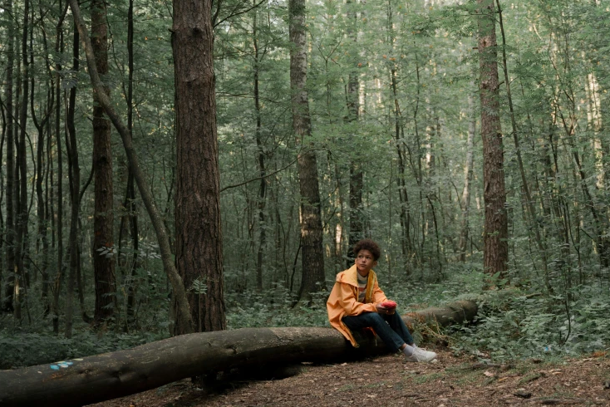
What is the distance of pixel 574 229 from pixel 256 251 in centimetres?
1040

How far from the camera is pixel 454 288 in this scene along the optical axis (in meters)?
11.7

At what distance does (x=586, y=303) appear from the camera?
749 centimetres

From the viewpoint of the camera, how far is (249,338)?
521 centimetres

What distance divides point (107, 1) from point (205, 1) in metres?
3.87

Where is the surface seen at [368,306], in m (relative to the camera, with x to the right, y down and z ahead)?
(0.82, 1.32, 6.37)

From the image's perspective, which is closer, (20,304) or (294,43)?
(20,304)

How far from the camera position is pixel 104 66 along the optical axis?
9467 millimetres

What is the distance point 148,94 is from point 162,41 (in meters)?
1.32

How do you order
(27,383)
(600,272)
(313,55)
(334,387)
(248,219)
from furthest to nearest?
(313,55)
(248,219)
(600,272)
(334,387)
(27,383)

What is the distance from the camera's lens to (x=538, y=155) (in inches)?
407

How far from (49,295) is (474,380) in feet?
39.8

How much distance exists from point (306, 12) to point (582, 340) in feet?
27.9

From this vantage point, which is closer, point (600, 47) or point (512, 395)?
point (512, 395)

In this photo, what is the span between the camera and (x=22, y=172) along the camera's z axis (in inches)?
393

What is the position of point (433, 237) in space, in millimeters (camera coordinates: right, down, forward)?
(4626, 1243, 17829)

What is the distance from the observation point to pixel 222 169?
1888cm

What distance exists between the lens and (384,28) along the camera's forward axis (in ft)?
70.9

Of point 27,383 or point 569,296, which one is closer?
point 27,383

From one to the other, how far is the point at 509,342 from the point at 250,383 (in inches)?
140

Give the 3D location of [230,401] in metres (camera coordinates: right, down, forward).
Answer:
(-0.71, 1.89, 4.70)

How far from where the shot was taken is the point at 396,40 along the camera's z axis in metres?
18.6

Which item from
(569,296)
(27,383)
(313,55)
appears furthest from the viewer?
(313,55)
